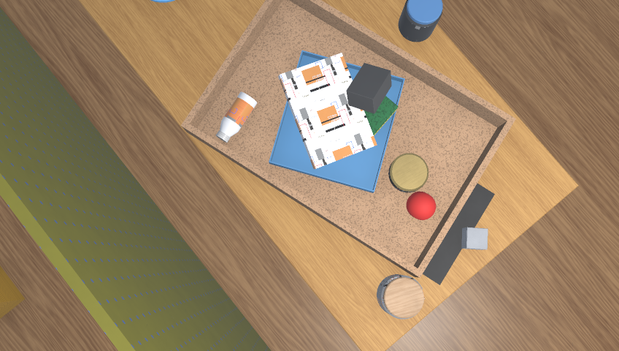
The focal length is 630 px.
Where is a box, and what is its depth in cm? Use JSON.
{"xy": [368, 88], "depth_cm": 132.1}
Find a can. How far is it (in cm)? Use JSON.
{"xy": [408, 172], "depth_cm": 138.8}
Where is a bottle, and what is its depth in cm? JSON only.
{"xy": [236, 116], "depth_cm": 139.3}
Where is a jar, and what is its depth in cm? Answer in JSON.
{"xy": [400, 296], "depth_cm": 128.2}
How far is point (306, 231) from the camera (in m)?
1.408
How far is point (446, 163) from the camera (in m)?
1.426
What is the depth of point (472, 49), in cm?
229.2
